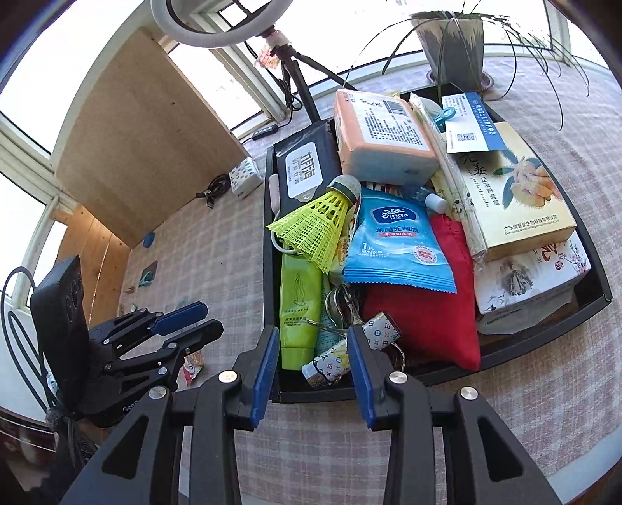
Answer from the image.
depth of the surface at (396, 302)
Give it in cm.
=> Looks like 16.6 centimeters.
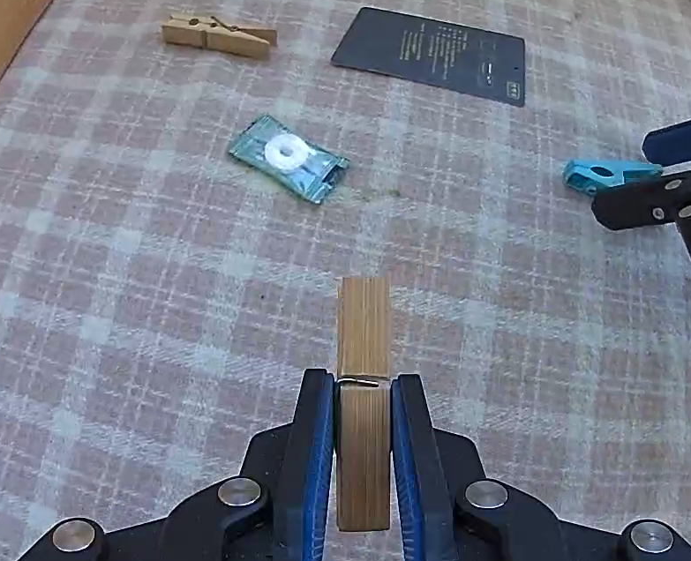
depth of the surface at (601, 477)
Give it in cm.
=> Looks like 19.1 centimeters.
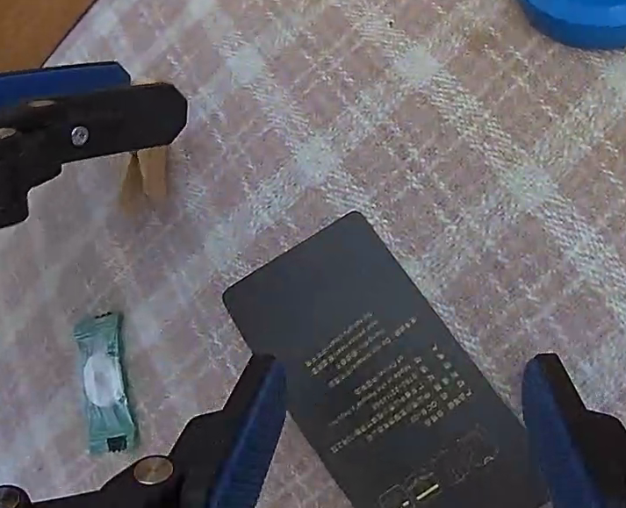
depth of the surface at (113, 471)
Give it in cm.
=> Looks like 17.4 centimeters.
